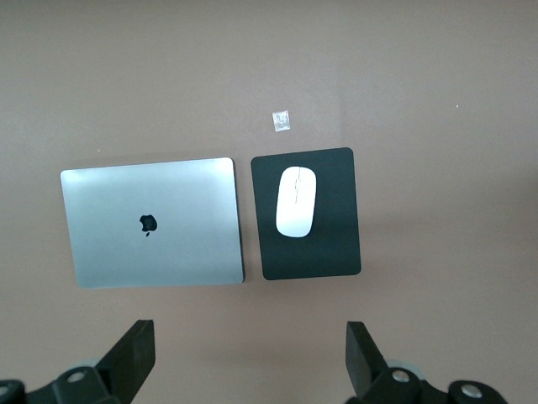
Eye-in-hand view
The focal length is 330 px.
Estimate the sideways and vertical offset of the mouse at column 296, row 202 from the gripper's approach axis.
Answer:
It's 4.8 cm to the right and 3.7 cm up.
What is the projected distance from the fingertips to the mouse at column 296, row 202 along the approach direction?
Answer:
It's 34.9 cm.
